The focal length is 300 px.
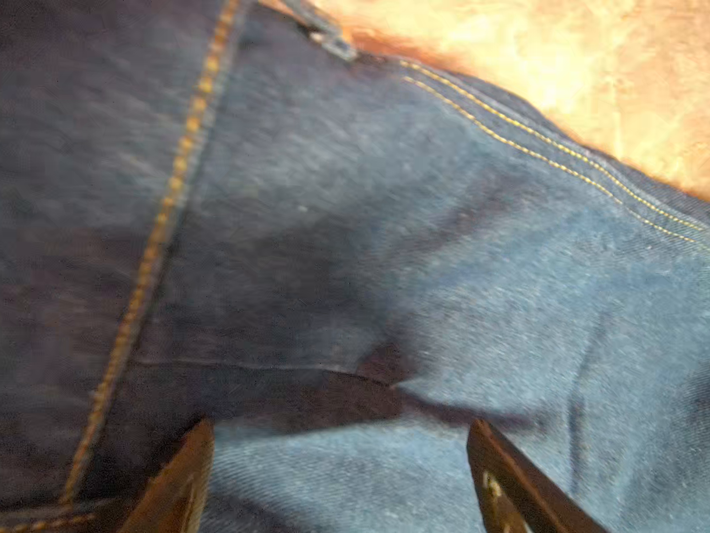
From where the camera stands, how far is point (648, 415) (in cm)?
16.9

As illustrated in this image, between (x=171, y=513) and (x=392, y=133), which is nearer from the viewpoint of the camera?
(x=171, y=513)

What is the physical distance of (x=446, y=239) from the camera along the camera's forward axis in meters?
0.112

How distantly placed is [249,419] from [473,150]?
12.0 cm

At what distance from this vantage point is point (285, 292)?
0.314 ft

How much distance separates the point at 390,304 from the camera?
0.108m

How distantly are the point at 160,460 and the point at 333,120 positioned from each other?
0.111m

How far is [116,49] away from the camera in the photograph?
7.6cm

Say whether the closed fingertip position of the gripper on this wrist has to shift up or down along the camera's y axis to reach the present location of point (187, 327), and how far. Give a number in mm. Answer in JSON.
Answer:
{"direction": "up", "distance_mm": 33}

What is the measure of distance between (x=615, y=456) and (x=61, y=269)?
0.245 m

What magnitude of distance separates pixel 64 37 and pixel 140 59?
17 mm

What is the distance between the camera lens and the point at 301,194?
3.61 inches

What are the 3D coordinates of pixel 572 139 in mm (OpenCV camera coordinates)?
(100, -55, 144)

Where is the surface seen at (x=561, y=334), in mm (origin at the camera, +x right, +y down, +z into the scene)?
(91, 28, 138)

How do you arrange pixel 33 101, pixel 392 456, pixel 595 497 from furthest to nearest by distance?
pixel 595 497 > pixel 392 456 > pixel 33 101

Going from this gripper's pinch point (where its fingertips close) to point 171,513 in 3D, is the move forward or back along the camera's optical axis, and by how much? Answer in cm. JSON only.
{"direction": "back", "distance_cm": 2.0}

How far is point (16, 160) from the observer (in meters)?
0.072

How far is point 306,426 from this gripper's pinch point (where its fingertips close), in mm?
12

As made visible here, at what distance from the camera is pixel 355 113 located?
9.8cm

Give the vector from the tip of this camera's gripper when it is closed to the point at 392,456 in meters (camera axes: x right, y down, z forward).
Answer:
(0.020, 0.016, 0.019)

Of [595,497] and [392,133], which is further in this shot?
[595,497]

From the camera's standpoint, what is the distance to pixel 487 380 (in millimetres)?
125

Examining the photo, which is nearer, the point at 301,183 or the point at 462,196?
the point at 301,183

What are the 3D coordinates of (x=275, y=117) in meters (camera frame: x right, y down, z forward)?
(-0.024, -0.042, 0.088)

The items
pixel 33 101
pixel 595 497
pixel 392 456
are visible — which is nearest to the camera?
pixel 33 101

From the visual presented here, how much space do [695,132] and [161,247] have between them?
271 mm

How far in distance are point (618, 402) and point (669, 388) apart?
0.142 ft
